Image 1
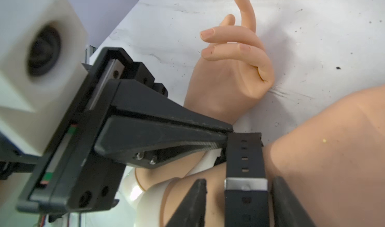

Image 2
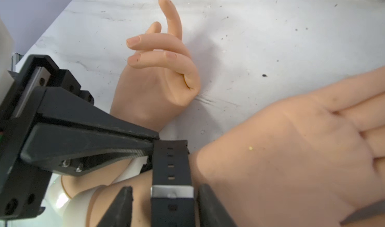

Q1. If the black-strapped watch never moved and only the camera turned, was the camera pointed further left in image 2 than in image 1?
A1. No

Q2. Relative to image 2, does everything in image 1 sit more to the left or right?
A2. Right

